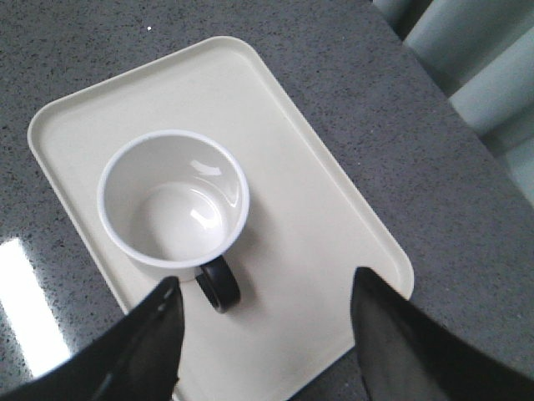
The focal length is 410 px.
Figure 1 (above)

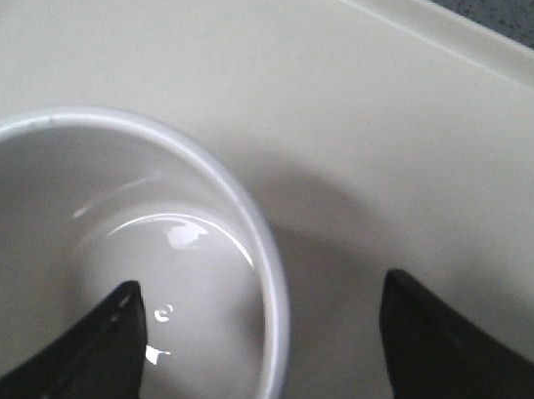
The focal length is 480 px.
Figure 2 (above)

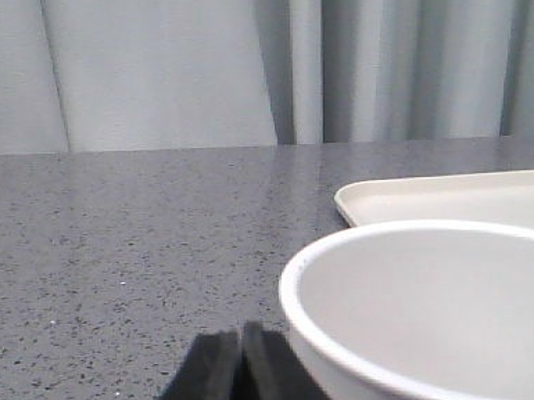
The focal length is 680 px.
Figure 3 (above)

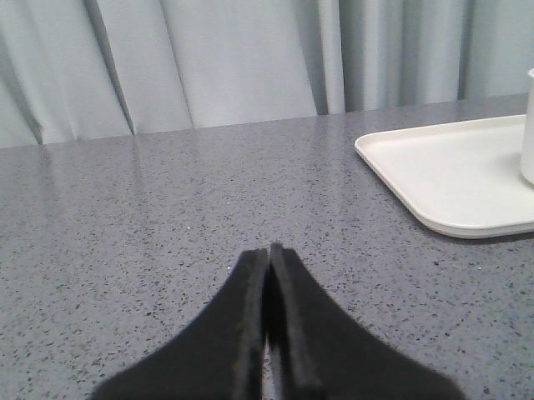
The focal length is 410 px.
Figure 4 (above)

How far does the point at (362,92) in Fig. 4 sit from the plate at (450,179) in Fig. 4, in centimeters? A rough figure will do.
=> They're about 27 centimetres apart.
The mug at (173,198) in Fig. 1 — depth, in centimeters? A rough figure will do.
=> 34 centimetres or so.
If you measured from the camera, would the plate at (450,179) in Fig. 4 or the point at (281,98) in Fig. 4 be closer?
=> The plate at (450,179) in Fig. 4 is closest.
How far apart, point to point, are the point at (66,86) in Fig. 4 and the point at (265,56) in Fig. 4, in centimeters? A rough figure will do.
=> That's roughly 27 centimetres.
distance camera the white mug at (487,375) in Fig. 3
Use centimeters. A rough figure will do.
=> Looks like 21 centimetres.
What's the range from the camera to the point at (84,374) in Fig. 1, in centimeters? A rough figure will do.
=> Looks like 7 centimetres.
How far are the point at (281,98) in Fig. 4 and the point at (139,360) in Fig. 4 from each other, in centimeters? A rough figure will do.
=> About 43 centimetres apart.
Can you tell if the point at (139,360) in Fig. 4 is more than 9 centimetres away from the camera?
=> yes
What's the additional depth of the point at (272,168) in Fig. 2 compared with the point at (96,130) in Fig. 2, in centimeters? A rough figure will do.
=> Looks like 6 centimetres.
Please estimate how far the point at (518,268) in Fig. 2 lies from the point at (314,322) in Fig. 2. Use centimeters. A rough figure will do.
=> About 7 centimetres.
